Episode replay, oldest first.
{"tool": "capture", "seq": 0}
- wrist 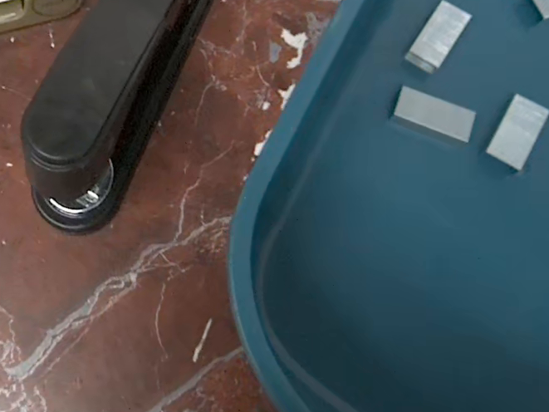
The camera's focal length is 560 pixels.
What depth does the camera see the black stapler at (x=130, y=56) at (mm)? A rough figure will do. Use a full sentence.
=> The estimated depth of the black stapler at (x=130, y=56) from the camera is 176 mm.
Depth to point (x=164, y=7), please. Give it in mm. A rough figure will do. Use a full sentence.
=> Judging by eye, point (x=164, y=7) is 190 mm from the camera.
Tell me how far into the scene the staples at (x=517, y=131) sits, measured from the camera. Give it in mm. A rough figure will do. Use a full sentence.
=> The depth of the staples at (x=517, y=131) is 249 mm.
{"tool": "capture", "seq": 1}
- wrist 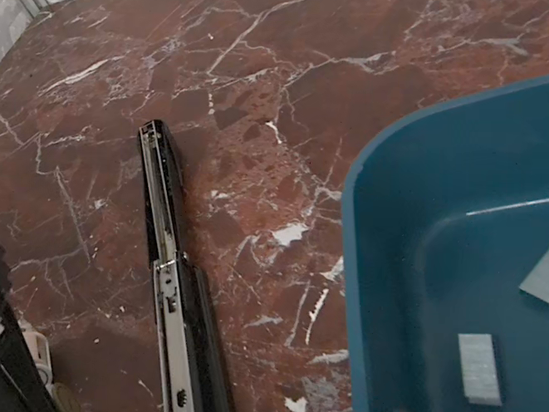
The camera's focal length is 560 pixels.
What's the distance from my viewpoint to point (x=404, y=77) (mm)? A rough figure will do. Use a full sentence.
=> Looking through the camera, point (x=404, y=77) is about 428 mm away.
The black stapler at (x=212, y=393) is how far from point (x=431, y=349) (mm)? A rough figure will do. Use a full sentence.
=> The estimated distance from the black stapler at (x=212, y=393) to point (x=431, y=349) is 105 mm.
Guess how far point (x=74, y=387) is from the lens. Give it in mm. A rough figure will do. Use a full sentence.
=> Point (x=74, y=387) lies at roughly 361 mm from the camera.
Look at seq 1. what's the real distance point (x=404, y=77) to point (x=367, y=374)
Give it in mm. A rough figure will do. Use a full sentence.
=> distance from point (x=404, y=77) to point (x=367, y=374) is roughly 242 mm
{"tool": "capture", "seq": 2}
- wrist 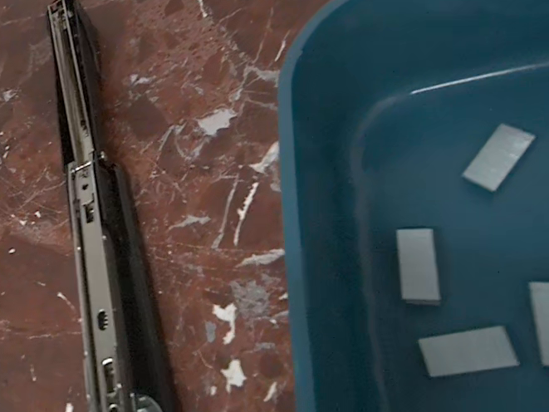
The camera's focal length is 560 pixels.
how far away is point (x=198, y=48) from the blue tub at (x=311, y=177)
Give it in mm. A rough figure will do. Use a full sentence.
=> Point (x=198, y=48) lies at a distance from the blue tub at (x=311, y=177) of about 148 mm.
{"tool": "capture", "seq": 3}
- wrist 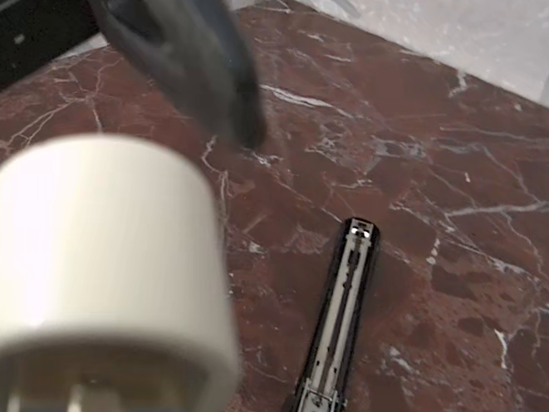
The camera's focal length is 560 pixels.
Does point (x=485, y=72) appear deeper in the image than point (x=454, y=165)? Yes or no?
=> Yes.
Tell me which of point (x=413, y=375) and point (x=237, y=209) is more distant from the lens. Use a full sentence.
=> Of point (x=413, y=375) and point (x=237, y=209), the more distant from the viewpoint is point (x=237, y=209).
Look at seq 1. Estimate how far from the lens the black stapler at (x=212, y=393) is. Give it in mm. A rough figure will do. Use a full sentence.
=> The black stapler at (x=212, y=393) lies at roughly 311 mm from the camera.
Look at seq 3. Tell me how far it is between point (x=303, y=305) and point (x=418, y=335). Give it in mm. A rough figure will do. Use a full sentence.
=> The vector from point (x=303, y=305) to point (x=418, y=335) has a length of 68 mm.
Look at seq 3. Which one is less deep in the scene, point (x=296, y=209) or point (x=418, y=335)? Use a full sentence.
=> For point (x=296, y=209) versus point (x=418, y=335), closer to the camera is point (x=418, y=335).
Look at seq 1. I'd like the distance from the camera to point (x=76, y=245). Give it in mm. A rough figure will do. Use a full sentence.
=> The camera sees point (x=76, y=245) at a depth of 441 mm.
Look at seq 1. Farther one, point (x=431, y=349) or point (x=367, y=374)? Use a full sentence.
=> Seen from the camera, of point (x=431, y=349) and point (x=367, y=374) the further one is point (x=431, y=349).
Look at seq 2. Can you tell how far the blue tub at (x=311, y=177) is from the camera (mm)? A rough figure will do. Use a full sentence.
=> The distance between the lens and the blue tub at (x=311, y=177) is 233 mm.
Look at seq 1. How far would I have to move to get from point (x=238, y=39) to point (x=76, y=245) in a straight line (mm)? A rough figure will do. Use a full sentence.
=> The straight-line distance between point (x=238, y=39) and point (x=76, y=245) is 238 mm.
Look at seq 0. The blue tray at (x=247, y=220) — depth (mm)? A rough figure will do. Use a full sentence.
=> The camera is separated from the blue tray at (x=247, y=220) by 157 mm.
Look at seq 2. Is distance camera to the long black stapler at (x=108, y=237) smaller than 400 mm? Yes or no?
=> Yes.
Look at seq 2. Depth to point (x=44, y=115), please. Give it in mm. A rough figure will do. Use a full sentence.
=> Seen from the camera, point (x=44, y=115) lies at a depth of 359 mm.
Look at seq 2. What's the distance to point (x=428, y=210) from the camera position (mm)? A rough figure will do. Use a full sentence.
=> The depth of point (x=428, y=210) is 265 mm.
